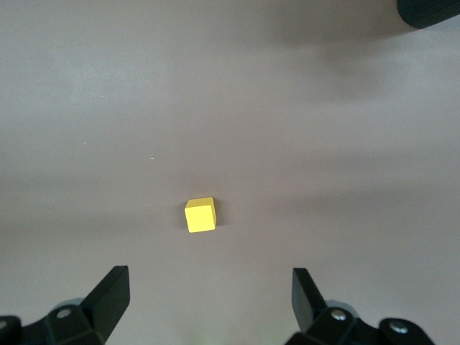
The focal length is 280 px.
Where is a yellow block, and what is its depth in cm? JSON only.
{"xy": [200, 211], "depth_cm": 49.6}
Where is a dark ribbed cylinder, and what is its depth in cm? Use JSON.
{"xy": [420, 14], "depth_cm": 42.4}
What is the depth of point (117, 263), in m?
0.592
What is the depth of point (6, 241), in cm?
57.9
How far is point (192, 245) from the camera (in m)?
0.580
